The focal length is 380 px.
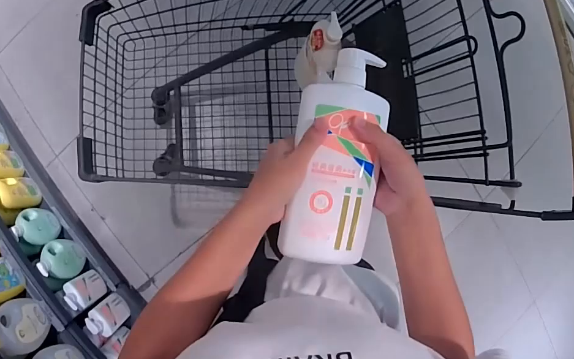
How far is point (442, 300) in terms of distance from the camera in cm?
37.3

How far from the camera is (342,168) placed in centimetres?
39.4

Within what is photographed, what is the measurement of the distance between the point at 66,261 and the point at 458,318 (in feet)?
3.60

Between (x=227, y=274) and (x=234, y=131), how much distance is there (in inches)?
22.04

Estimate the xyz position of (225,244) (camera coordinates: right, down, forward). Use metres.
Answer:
(-0.062, 0.066, 0.375)

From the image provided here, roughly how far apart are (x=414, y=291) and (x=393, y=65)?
1.491 feet

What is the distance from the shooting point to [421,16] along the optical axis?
1.951ft

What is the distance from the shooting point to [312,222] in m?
0.40

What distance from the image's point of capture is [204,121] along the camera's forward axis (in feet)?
2.90

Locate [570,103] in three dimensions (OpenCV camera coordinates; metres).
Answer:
(0.410, -0.112, 0.418)

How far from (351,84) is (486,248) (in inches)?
54.29

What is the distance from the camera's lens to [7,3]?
1285 millimetres

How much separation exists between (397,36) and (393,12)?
54 millimetres

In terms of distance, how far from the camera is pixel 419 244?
0.38 metres

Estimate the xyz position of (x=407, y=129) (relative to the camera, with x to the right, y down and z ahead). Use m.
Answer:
(0.220, -0.090, 0.658)

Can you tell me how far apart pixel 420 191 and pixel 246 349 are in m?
0.25

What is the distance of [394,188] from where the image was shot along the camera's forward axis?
397mm

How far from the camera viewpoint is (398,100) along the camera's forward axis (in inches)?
26.69
